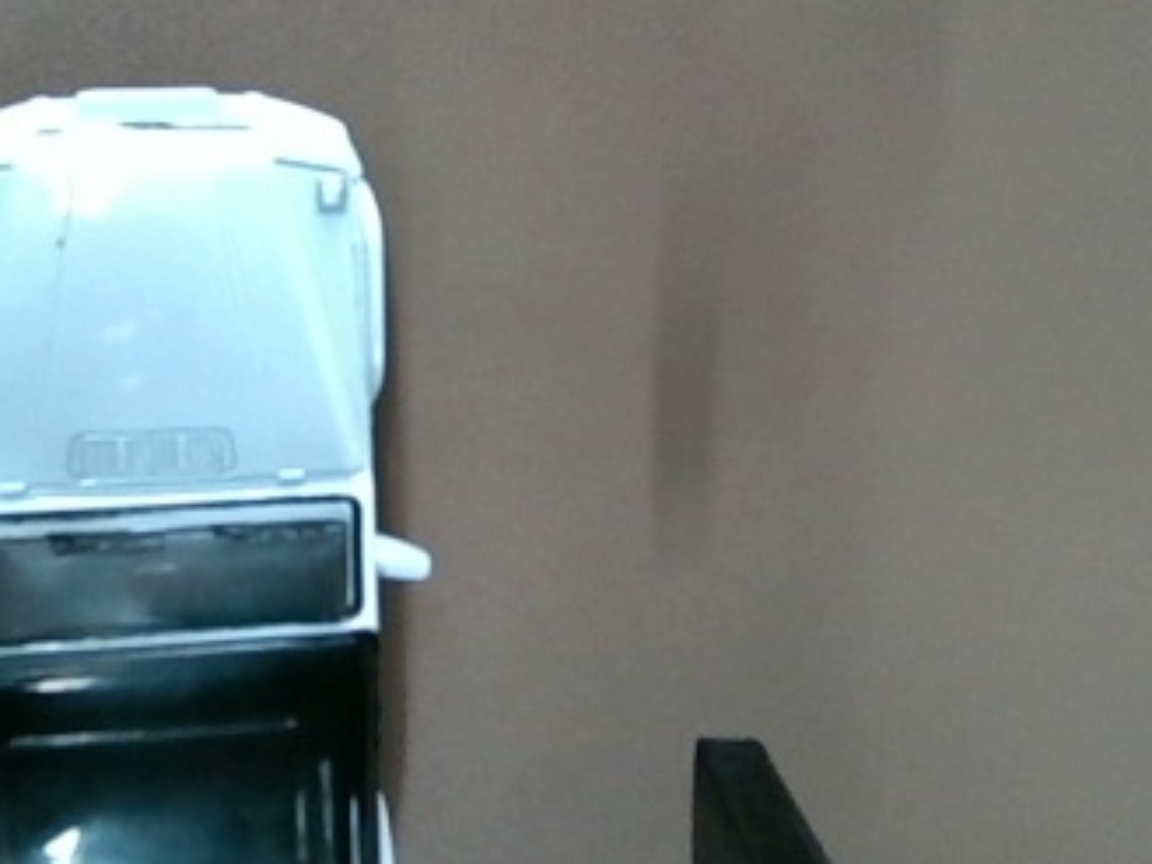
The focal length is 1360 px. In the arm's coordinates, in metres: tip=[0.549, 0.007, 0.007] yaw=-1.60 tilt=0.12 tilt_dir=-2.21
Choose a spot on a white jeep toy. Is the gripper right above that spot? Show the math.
White jeep toy: pixel (148, 557)
Going straight down, the gripper lands at: (300, 772)
Error right in the picture ≈ -0.015 m
Error up in the picture ≈ 0.039 m
Picture right, in the arm's axes = (cos(yaw), sin(yaw)) = (cos(-1.60), sin(-1.60)) = (-0.029, -1.000)
Picture up, in the arm's axes = (-sin(yaw), cos(yaw)) = (1.000, -0.029)
Move = error right × picture right + error up × picture up = -0.015 × (-0.029, -1.000) + 0.039 × (1.000, -0.029) = (0.039, 0.014) m
Target = tip + move = (0.549, 0.007) + (0.039, 0.014) = (0.588, 0.021) m
Distance to move = √(0.039² + 0.014²) = 0.041 m
Lined up (within 0.02 m)? 0.041 ≥ 0.02, so no
